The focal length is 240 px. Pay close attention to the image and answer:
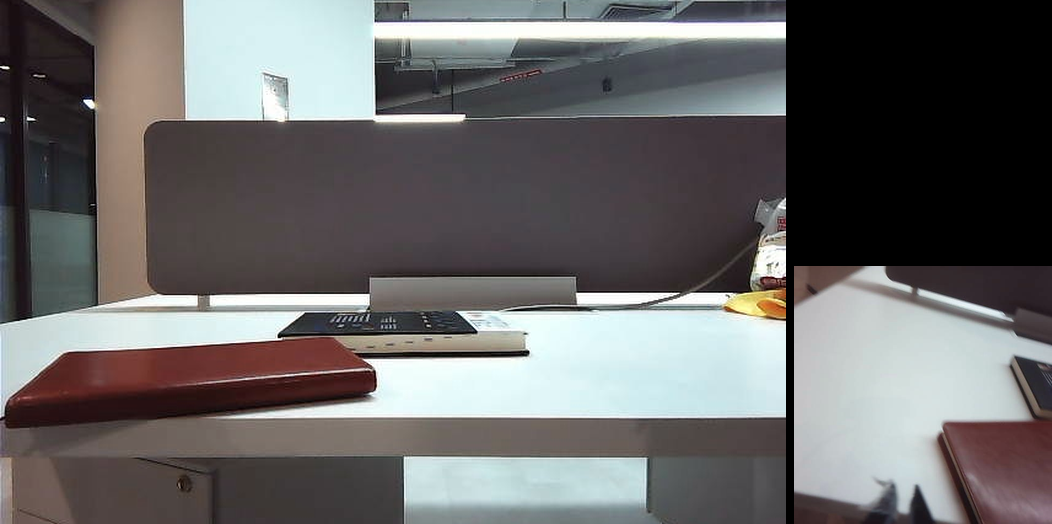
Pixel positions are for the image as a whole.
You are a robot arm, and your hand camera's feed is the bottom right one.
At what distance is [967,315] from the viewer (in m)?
0.72

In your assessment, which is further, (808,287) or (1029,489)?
(808,287)

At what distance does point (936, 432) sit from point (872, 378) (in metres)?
0.13

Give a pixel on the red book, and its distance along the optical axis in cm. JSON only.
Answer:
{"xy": [1025, 470], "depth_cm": 25.7}

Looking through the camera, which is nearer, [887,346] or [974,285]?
[887,346]

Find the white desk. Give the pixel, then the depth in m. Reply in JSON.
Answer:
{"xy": [859, 389], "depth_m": 0.334}

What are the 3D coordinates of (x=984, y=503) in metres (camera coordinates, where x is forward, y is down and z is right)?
(0.217, 0.096, 0.054)

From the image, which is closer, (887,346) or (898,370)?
(898,370)

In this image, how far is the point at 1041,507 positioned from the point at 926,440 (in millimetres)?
134

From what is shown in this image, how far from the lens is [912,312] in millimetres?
628

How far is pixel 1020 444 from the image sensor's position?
0.29m

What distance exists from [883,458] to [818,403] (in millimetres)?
110

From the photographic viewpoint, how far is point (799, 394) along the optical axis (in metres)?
0.30

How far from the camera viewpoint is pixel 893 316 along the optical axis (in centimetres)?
57.7

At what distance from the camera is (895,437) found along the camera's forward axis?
28.0cm

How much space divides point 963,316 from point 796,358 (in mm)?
487

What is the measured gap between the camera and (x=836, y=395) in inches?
12.39

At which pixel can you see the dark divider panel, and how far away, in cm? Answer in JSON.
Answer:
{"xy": [993, 282], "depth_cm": 69.6}

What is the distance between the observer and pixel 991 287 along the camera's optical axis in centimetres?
70.3

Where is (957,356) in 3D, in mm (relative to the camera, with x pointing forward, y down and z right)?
(486, -77, 69)
